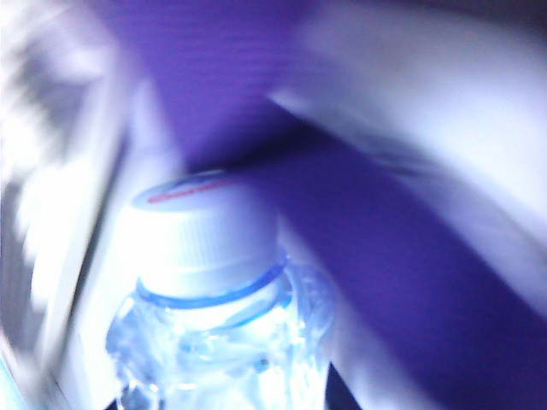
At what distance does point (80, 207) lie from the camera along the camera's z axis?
0.829 ft

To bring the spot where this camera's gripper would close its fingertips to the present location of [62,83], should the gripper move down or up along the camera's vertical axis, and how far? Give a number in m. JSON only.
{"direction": "up", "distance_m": 0.101}

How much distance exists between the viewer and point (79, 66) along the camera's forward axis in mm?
194

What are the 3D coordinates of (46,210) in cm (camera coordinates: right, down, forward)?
(-15.8, 0.5, 26.6)

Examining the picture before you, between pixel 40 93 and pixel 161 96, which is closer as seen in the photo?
pixel 161 96

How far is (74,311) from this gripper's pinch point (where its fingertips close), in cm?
32.4

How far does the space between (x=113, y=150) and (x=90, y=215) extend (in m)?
0.055

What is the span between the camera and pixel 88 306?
34.4cm

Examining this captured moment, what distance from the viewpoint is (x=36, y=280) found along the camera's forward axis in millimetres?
315

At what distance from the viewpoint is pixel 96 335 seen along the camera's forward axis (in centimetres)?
33.8

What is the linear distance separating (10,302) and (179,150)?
296mm

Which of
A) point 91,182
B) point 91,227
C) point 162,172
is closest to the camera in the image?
point 162,172

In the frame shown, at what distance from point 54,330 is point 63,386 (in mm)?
135

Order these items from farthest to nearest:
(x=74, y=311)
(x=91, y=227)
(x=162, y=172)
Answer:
(x=74, y=311) > (x=91, y=227) > (x=162, y=172)

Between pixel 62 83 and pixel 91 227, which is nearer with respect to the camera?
pixel 62 83

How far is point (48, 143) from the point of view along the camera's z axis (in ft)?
0.776

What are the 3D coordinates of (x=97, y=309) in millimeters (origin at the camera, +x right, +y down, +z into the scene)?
(-152, 89, 328)

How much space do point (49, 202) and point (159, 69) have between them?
0.449 feet

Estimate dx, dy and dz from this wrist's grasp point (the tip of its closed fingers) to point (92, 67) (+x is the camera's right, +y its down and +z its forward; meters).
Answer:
(-0.082, -0.104, 0.096)

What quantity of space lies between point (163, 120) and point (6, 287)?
292mm

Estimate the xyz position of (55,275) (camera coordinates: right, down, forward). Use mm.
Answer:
(-167, 54, 293)

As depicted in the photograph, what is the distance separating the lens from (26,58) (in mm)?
220

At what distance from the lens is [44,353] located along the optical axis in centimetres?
37.8

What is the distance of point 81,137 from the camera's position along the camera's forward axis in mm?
212

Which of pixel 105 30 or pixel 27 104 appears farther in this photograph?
pixel 27 104

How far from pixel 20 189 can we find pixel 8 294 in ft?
0.492
